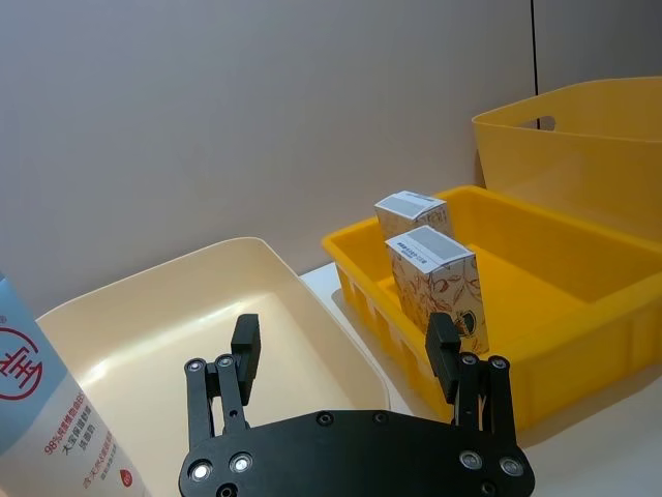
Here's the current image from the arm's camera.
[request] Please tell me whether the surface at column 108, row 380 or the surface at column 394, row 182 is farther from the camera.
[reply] the surface at column 394, row 182
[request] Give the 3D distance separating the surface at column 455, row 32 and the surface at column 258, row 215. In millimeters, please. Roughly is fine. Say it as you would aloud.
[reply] three hundred twenty-seven millimetres
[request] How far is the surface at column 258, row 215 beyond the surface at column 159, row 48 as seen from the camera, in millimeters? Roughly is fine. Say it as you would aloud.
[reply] ninety-one millimetres
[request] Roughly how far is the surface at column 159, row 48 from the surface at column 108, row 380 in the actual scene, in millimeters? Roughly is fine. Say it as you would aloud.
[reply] three hundred thirty millimetres
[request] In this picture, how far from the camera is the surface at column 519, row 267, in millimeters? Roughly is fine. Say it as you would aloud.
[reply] three hundred ninety-two millimetres
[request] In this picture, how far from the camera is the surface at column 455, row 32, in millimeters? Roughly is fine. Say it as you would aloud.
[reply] four hundred ninety-two millimetres
